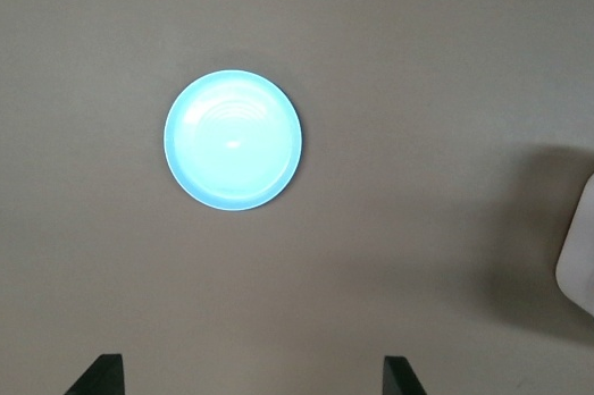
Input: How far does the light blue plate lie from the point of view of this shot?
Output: I'd say 23.5 inches.
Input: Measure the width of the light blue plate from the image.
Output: Close to 7.3 inches.
